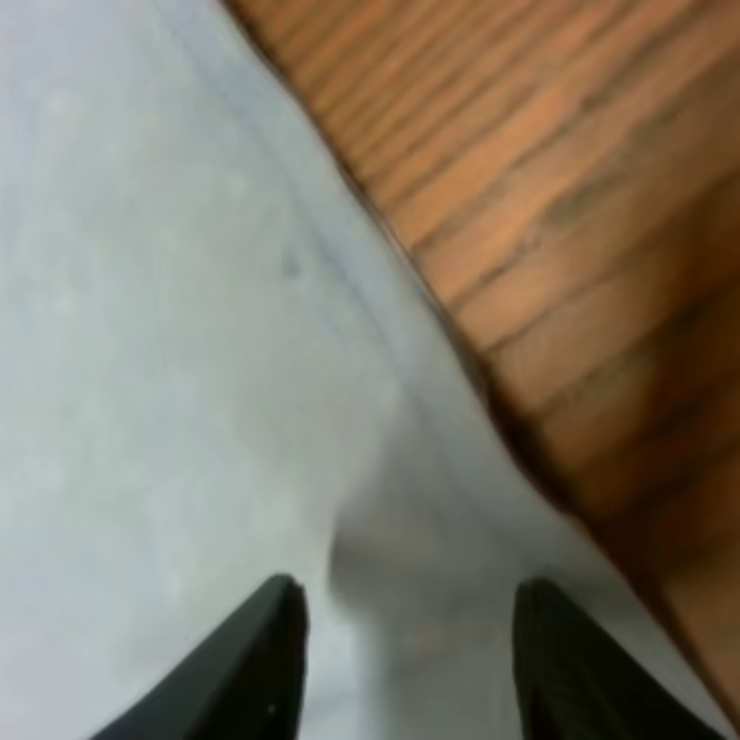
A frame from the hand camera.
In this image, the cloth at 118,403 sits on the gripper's left.
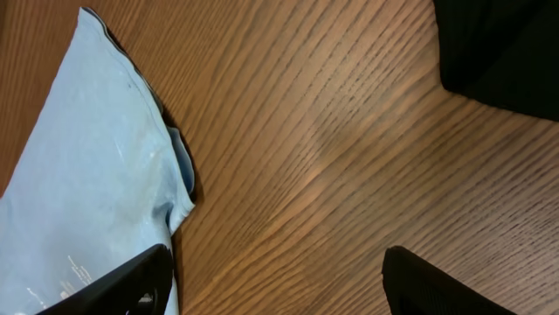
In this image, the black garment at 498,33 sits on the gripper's right.
